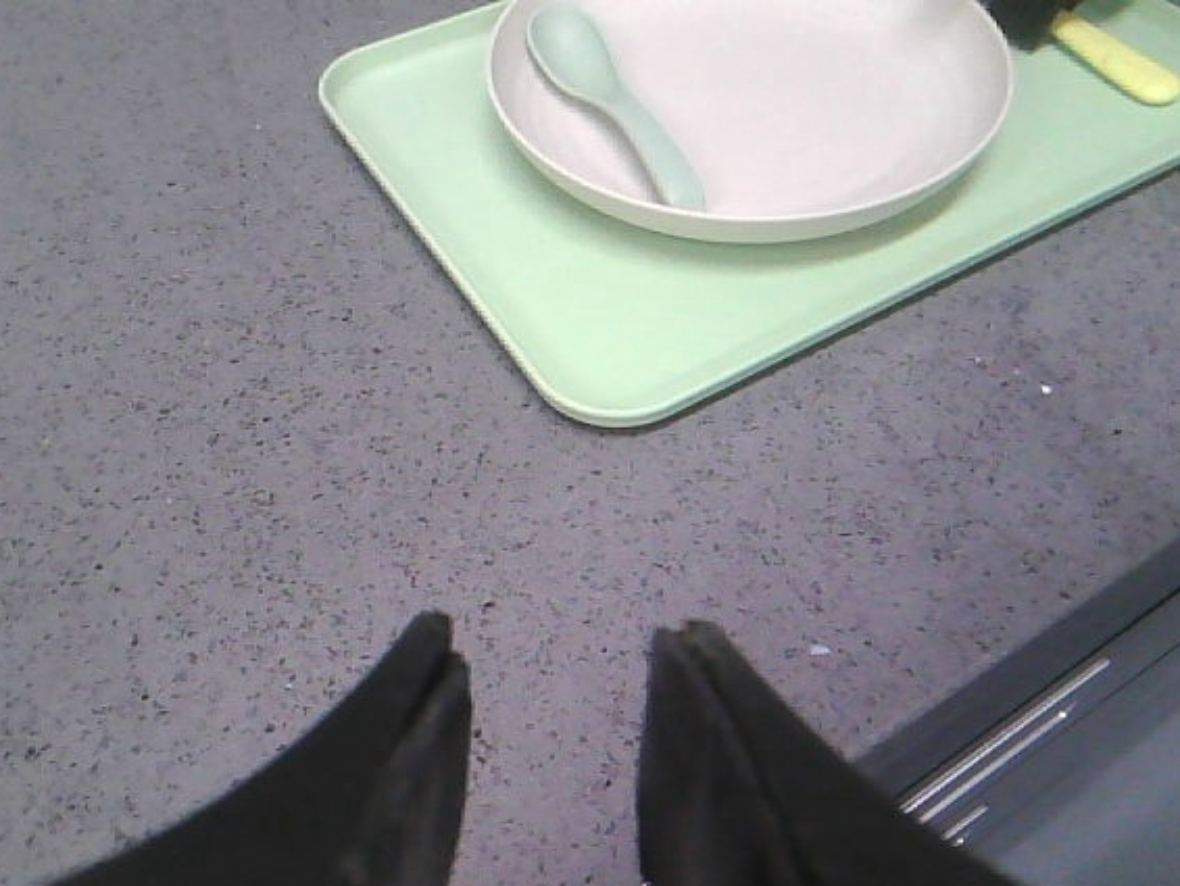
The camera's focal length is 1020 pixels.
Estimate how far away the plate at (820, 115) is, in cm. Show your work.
Physical span ≈ 20.1 cm
Opposite edges: (503, 121), (1001, 121)
Span in pixels = 1001 − 503 = 498 px
Distance from the camera = focal length × physical span ÷ span in pixels = 1020 × 20.1 ÷ 498 = 41.2 cm
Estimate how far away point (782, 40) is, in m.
0.49
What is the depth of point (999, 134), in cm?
44.8
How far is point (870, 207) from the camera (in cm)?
38.4
